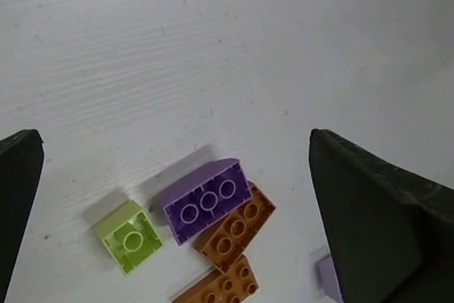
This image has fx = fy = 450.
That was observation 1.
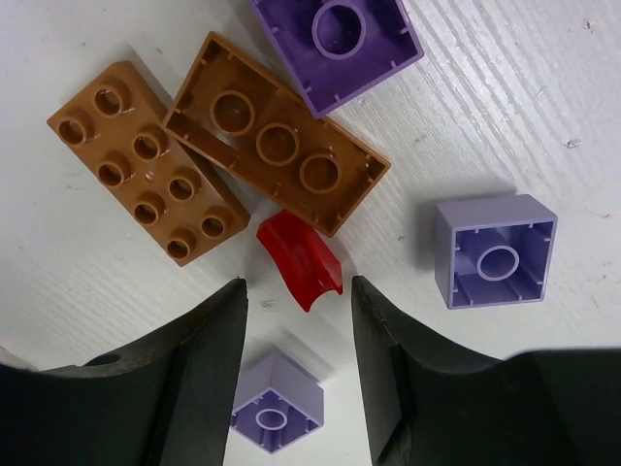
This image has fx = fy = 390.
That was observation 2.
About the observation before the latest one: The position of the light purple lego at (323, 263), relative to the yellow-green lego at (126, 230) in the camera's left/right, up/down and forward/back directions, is 154 mm right, 60 mm down and 101 mm forward.
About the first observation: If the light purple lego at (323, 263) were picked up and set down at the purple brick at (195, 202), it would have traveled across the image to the left.
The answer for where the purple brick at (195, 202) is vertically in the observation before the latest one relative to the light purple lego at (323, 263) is up.
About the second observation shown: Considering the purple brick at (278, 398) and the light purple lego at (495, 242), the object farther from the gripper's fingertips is the light purple lego.
